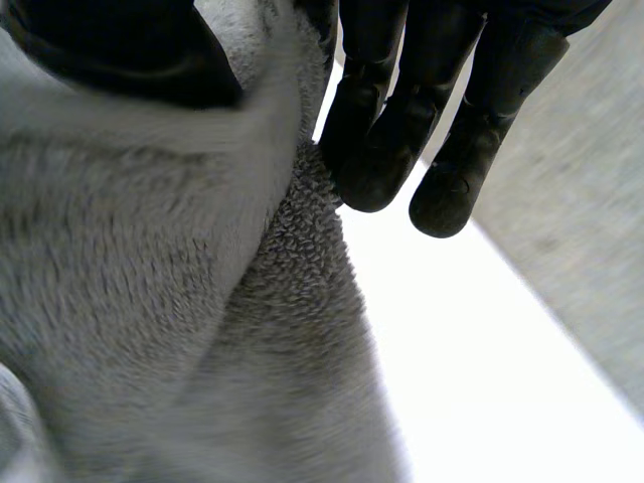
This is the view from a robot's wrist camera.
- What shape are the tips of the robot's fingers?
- The fingertips are rounded.
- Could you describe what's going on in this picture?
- A black robotic hand is up close to a fuzzy grey cloth that looks like a towel, with its fingers pointing down beside it. Behind them is a bright white surface, and a blurry greyish-beige area lies beyond its edge.
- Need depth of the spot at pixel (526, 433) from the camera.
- about 18.6 inches
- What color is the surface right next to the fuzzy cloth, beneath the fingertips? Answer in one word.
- White
